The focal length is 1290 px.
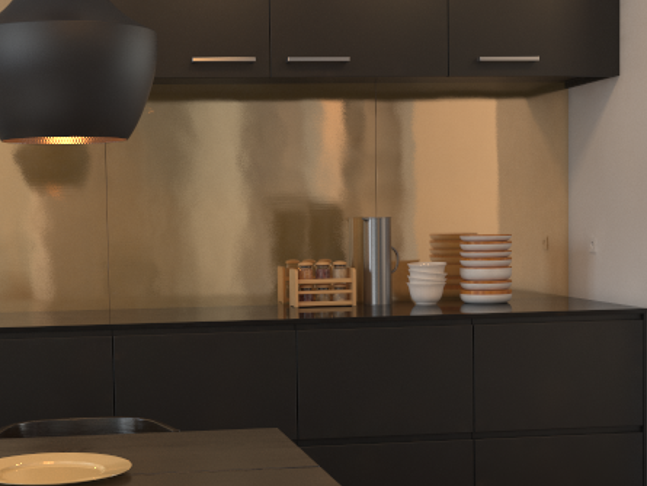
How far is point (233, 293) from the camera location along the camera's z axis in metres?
5.06

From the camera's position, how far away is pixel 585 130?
5.18m

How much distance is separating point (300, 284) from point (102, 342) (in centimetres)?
109

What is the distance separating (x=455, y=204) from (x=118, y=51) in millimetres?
2802

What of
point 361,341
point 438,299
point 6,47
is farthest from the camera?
point 438,299

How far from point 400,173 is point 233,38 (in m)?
0.99

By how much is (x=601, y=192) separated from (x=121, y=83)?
282cm

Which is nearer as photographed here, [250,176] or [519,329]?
[519,329]

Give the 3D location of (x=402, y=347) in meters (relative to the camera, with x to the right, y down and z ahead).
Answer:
(0.27, 0.36, 4.48)

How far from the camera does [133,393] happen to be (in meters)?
4.29

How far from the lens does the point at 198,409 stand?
4.34 m

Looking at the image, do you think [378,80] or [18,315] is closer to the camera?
[18,315]

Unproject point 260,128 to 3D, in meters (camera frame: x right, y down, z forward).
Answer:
(-0.25, -0.45, 5.08)

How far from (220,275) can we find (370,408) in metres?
0.93

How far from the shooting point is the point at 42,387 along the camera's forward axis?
422cm

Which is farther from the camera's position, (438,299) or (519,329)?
(438,299)

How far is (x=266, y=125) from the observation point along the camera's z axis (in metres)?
5.08

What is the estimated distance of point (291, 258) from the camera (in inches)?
201

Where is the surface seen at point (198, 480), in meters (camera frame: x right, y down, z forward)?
(-0.27, 0.51, 2.71)

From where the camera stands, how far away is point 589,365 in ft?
15.2

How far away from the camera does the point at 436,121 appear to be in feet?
17.1

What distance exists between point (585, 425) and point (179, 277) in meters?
1.62

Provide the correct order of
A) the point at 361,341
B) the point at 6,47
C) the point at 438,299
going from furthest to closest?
1. the point at 438,299
2. the point at 361,341
3. the point at 6,47
